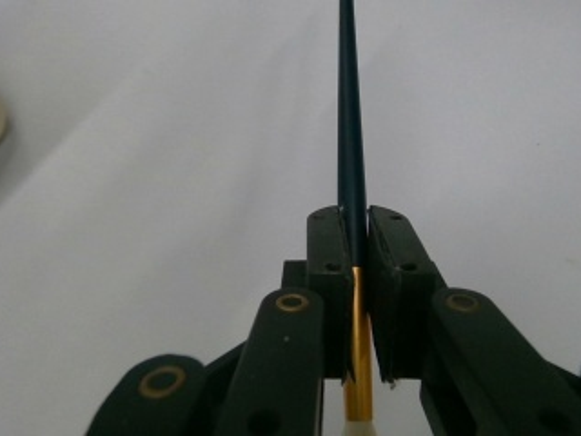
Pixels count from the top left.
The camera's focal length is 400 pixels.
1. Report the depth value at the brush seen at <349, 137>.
The brush seen at <349, 137> appears at a camera distance of 99 millimeters.
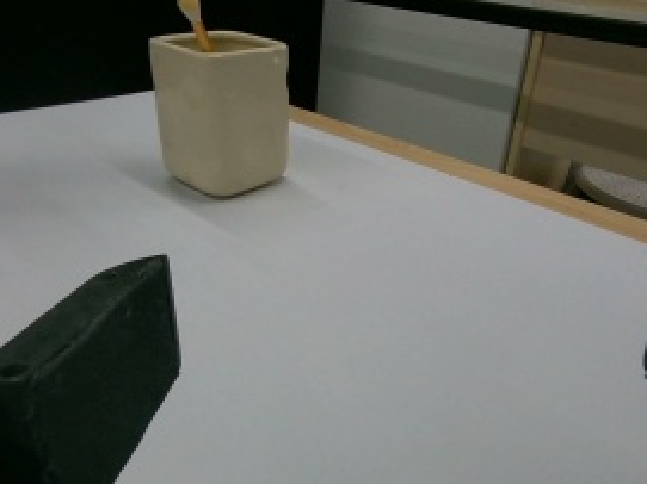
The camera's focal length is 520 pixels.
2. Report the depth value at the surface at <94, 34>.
The surface at <94, 34> appears at a camera distance of 1079 millimeters.
